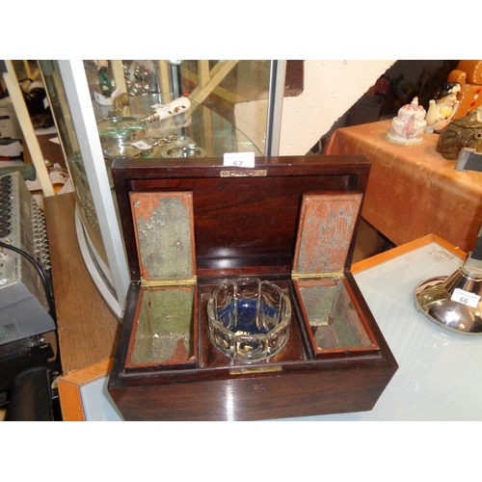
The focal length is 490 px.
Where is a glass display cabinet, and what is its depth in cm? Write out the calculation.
Location: (148, 131)
Endpoints: (75, 193), (283, 62)
Size in pixels = √((283 − 75)² + (193 − 62)²) = 246 px
True size ≈ 42.6 cm
Depth = focal length × true size / size in pixels = 490 × 42.6 / 246 = 84.9 cm
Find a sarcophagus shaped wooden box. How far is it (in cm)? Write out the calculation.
Location: (244, 292)
Endpoints: (205, 159), (279, 417)
Size in pixels = √((279 − 205)² + (417 − 159)²) = 268 px
True size ≈ 32.3 cm
Depth = focal length × true size / size in pixels = 490 × 32.3 / 268 = 59.1 cm
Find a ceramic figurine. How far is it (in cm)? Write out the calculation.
Location: (442, 108)
Endpoints: (430, 133), (454, 82)
Size in pixels = √((454 − 430)² + (133 − 82)²) = 56 px
True size ≈ 12.3 cm
Depth = focal length × true size / size in pixels = 490 × 12.3 / 56 = 107.6 cm
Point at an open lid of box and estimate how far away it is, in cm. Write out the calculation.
Location: (239, 205)
Endpoints: (120, 211), (364, 190)
Size in pixels = √((364 − 120)² + (211 − 190)²) = 245 px
True size ≈ 30.2 cm
Depth = focal length × true size / size in pixels = 490 × 30.2 / 245 = 60.4 cm
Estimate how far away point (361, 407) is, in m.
0.559
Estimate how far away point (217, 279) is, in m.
0.624
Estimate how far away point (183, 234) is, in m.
0.589
